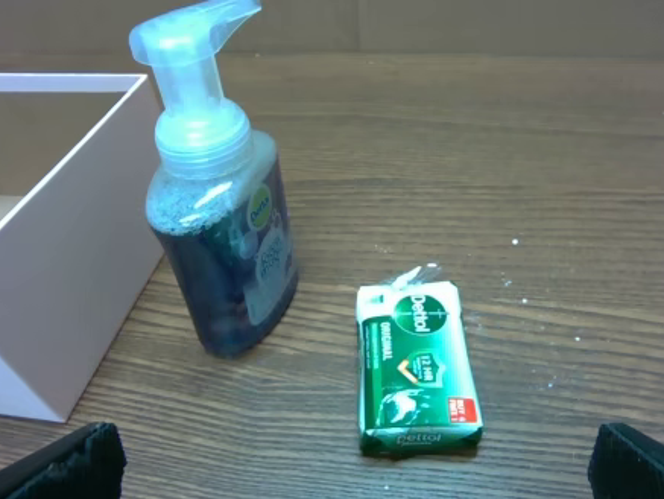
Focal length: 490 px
Compared with the jaws, is the bottle on the left or the right?
Answer:
left
How far forward of the tool tip is the soap seen at (420, 413), along the tool axis? Round it.
Answer:
4 inches
How far does the arm still need to advance before the fingertips are even with the bottle? Round it.
Answer:
6 inches
Operator question: is the soap seen at (420, 413) on the right of the gripper?
Answer:
yes
